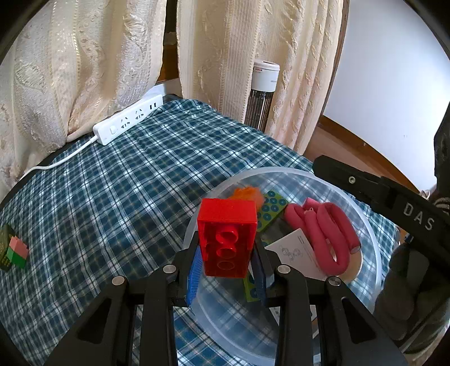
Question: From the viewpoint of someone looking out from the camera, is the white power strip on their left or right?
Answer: left

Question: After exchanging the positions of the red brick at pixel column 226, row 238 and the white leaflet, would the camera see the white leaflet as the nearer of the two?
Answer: yes

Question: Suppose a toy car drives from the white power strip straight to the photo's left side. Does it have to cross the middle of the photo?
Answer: no

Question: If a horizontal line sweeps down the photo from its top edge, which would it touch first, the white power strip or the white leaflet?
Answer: the white power strip

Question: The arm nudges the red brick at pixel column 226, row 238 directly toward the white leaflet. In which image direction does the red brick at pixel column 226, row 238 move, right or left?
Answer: right

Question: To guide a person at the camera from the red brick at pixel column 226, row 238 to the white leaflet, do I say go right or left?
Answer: right

